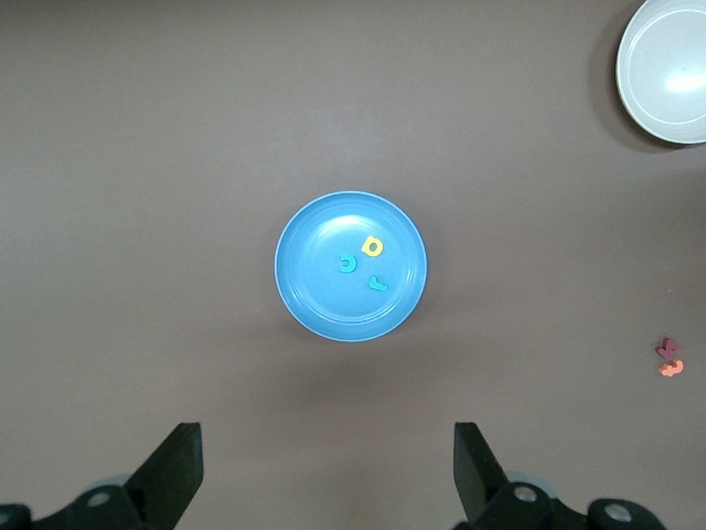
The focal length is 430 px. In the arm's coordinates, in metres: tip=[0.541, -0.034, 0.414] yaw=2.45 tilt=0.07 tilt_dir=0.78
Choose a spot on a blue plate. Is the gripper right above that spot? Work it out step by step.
Blue plate: at (351, 256)
Spot straight below the gripper: (350, 268)
Gap right in the picture ~ 0.001 m
Gap up in the picture ~ 0.015 m
Picture right, in the arm's axes = (cos(yaw), sin(yaw)) = (cos(2.45), sin(2.45)) = (-0.770, 0.638)
Picture up, in the arm's axes = (-sin(yaw), cos(yaw)) = (-0.638, -0.770)
Move = gap right * picture right + gap up * picture up = 0.001 * (-0.770, 0.638) + 0.015 * (-0.638, -0.770) = (-0.010, -0.011) m
New position = tip + move = (0.541, -0.034) + (-0.010, -0.011) = (0.531, -0.045) m
Length of the move = sqrt((-0.010)**2 + (-0.011)**2) = 0.015 m
Lined up (within 0.02 m)? 0.015 < 0.02, so yes
